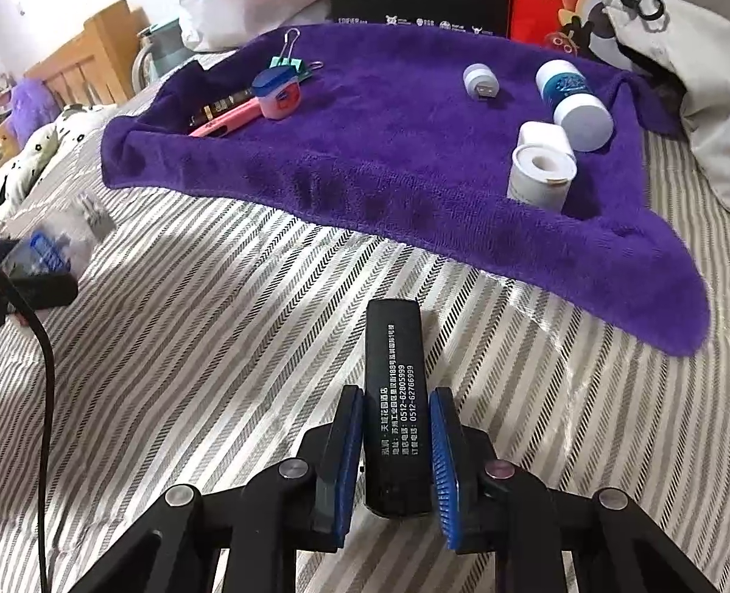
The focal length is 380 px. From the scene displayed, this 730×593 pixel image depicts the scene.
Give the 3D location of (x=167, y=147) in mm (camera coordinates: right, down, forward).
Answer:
(-128, -95, 203)

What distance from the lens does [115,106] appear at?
807 millimetres

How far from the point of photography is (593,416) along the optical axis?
116 millimetres

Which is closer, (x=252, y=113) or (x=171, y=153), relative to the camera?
(x=171, y=153)

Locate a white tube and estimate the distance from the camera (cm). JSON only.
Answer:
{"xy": [542, 168], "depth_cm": 14.8}

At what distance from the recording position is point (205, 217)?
0.673 feet

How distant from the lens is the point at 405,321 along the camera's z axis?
0.440 ft

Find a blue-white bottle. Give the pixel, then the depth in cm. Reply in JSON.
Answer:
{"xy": [572, 101], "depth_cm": 17.1}

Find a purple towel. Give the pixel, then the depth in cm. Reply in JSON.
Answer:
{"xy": [389, 174], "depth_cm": 14.5}

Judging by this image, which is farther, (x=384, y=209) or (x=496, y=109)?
(x=496, y=109)

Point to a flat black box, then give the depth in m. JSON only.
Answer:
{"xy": [394, 405], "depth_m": 0.115}

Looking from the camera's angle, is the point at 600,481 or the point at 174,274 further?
the point at 174,274

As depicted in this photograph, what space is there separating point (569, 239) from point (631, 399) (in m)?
0.068

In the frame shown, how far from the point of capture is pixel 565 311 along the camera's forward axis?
140 mm

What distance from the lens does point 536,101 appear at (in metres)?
0.225

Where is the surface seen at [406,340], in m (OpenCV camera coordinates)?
(0.014, 0.015, 0.129)

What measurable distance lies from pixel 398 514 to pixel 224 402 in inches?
3.19

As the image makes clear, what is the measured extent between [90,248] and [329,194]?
12.8 centimetres

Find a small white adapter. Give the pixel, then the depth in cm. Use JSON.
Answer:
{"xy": [481, 81], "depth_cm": 21.9}

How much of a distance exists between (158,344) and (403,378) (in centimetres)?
11.9

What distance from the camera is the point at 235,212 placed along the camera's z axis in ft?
0.666

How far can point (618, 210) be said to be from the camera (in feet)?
0.417
